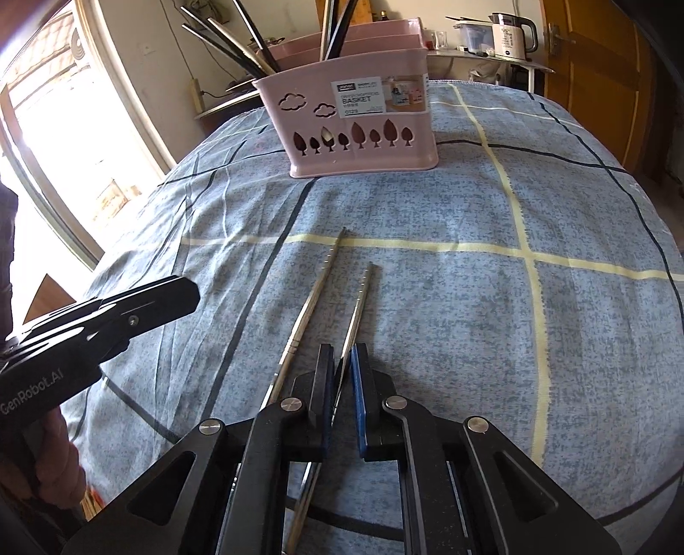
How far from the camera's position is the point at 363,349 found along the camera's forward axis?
11.3cm

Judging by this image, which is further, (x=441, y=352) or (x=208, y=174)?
(x=208, y=174)

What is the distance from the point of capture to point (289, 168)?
0.871 ft

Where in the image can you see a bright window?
[43,149]

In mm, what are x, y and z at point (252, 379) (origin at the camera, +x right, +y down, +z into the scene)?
(-48, 51, 132)

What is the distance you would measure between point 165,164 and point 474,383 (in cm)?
164.0

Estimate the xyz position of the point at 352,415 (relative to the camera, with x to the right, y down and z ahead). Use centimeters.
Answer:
(0.6, 5.9, 11.0)

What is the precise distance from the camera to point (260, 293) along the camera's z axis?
6.51 inches

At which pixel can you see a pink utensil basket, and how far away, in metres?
(359, 127), 0.194 metres

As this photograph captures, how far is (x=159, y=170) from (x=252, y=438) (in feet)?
5.317

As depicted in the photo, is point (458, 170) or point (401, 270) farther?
point (458, 170)

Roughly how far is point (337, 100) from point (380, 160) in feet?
0.220

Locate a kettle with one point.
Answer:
(511, 30)

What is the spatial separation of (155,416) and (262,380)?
0.294 feet

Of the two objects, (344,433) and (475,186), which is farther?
(475,186)

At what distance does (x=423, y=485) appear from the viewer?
0.149ft

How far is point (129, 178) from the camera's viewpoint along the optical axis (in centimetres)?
235.7

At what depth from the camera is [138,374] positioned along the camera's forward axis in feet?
0.490

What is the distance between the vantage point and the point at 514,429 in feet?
0.277

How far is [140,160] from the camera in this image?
1.083 meters
